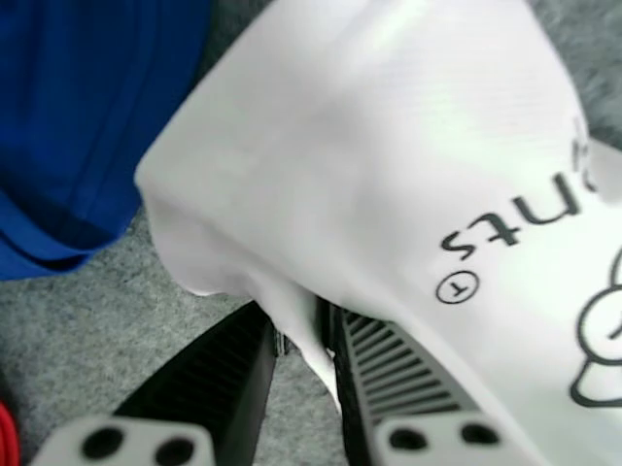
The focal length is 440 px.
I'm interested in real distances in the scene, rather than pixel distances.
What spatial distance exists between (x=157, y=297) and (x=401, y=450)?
83 millimetres

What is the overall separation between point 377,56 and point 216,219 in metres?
0.066

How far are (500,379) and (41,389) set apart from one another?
15.3 cm

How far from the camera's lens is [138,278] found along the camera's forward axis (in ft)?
0.423

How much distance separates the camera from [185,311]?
133mm

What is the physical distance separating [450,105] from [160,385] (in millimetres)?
102

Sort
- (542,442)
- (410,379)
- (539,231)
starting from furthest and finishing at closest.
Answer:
1. (542,442)
2. (539,231)
3. (410,379)

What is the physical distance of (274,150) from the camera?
12.8 centimetres

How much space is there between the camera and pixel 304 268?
0.135 metres

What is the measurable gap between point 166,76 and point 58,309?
0.077 metres

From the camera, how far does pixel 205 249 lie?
136 millimetres

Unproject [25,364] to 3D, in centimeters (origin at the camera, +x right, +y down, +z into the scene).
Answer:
(-8.9, 4.1, 13.7)

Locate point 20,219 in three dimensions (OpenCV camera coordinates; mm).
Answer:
(-74, -4, 112)

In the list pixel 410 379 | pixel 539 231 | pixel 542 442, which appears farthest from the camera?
pixel 542 442

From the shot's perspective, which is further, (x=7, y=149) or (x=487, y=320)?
(x=487, y=320)

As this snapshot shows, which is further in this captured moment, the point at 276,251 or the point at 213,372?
the point at 276,251

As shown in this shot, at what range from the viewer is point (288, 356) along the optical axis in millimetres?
137

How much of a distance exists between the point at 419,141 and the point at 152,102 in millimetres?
72

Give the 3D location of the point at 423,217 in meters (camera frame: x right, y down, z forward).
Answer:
(0.034, -0.005, 0.133)

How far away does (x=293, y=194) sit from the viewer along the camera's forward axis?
13.5 centimetres

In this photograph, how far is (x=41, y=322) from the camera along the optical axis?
0.133m

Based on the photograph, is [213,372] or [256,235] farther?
[256,235]

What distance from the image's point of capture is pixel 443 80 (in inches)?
4.69
